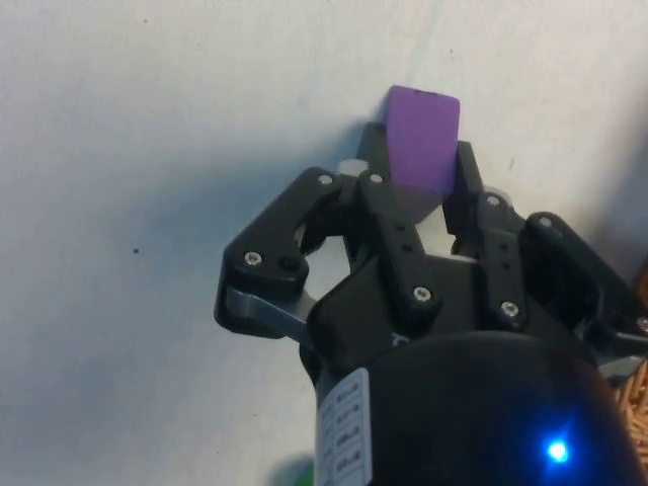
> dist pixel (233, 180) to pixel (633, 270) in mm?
200 millimetres
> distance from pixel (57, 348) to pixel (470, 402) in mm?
246 millimetres
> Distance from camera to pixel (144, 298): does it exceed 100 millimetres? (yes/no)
yes
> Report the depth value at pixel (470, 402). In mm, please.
108 millimetres
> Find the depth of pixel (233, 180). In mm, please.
260 millimetres
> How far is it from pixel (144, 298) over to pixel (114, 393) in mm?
63 millimetres
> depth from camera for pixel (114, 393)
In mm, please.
317 millimetres
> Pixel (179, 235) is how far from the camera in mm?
272 millimetres
